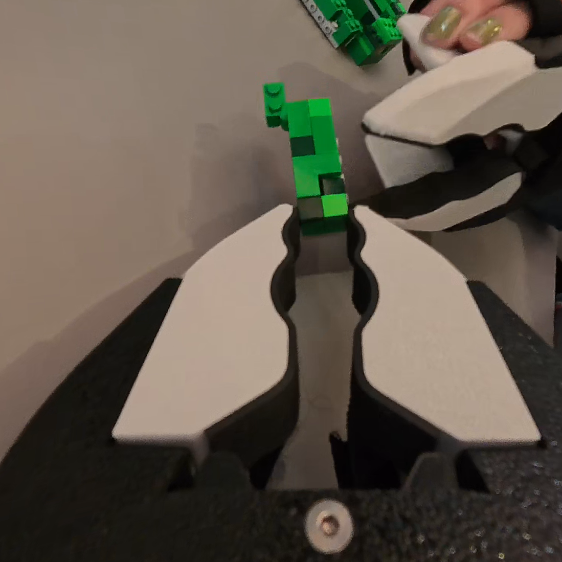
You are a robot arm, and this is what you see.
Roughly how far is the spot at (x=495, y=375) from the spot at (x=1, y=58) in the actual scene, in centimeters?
Around 16 cm.
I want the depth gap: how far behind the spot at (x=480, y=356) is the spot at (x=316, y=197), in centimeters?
Around 6 cm.
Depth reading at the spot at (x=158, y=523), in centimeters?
Around 5 cm.
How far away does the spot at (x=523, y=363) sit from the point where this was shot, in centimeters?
Around 7 cm.
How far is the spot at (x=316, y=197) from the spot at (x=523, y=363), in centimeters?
Around 8 cm.
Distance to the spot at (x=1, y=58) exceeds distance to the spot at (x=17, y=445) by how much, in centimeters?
Around 6 cm.
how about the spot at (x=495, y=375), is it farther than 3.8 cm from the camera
Yes.
